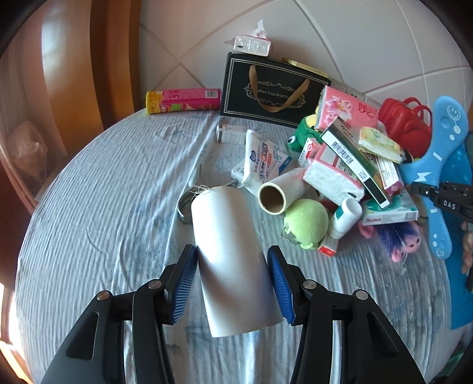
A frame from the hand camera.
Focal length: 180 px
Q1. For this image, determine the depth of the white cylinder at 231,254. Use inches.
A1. 4.1 in.

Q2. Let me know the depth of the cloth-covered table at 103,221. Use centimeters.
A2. 22.6 cm.

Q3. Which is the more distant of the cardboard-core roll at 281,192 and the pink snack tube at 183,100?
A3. The pink snack tube.

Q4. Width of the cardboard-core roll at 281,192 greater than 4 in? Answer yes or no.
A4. No.

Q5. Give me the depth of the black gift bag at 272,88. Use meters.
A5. 0.398 m.

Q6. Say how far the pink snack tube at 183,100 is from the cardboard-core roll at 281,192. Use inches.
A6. 14.8 in.

